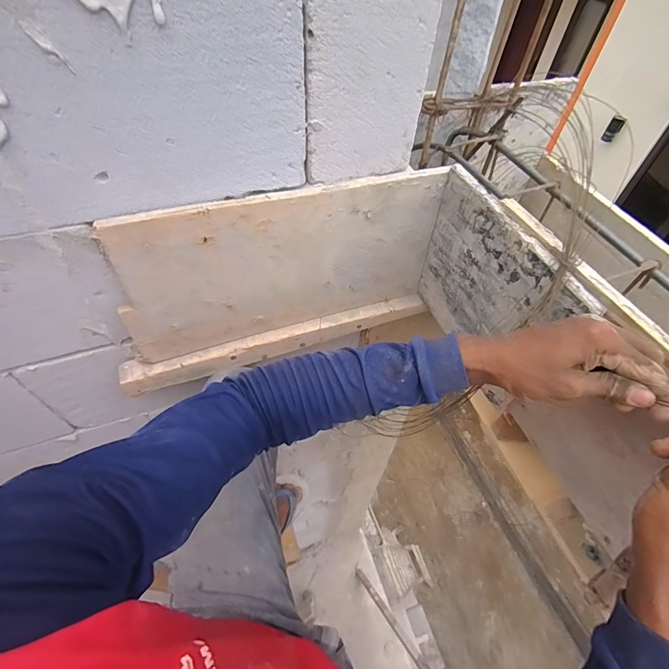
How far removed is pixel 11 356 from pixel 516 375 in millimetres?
621

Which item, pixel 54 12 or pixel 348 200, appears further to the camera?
pixel 348 200

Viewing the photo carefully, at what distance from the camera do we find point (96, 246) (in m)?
0.429

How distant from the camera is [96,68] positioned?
31.1cm

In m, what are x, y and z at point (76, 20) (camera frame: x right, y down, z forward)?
(-0.193, -0.235, 0.283)

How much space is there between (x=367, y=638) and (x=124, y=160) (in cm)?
254.1

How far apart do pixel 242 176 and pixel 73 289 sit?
25.2 centimetres

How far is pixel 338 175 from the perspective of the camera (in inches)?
18.53

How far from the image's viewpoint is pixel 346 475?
4.814 ft

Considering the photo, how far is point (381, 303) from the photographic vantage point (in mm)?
669

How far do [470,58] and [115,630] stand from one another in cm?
71.9

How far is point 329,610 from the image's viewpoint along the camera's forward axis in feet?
7.113

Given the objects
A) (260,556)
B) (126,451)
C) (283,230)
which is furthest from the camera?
(260,556)

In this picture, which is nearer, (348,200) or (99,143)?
(99,143)

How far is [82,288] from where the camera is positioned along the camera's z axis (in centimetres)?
46.7

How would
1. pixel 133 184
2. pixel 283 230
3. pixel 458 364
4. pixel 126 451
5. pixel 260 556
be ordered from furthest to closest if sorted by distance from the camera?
1. pixel 260 556
2. pixel 283 230
3. pixel 133 184
4. pixel 458 364
5. pixel 126 451

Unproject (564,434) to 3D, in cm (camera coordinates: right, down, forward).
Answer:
(27.6, 12.0, 45.4)

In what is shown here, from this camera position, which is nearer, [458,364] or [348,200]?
[458,364]

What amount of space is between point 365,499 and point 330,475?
69.8cm

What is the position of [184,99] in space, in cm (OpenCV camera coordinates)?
(-13.8, -21.6, 34.8)

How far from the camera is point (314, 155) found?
438 millimetres

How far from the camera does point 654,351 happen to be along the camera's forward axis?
0.997 feet

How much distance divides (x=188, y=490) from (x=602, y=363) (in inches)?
13.13
